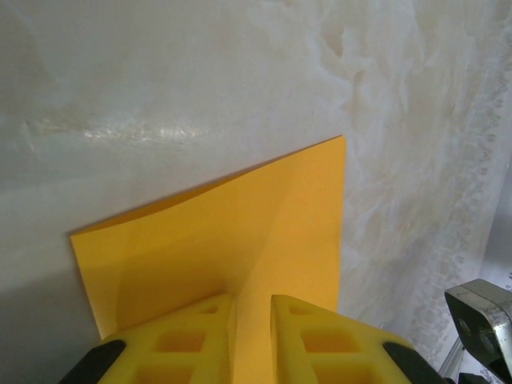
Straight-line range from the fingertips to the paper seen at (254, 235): 22 mm.
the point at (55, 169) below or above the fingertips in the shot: Above.
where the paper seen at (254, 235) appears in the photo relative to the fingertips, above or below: Above.
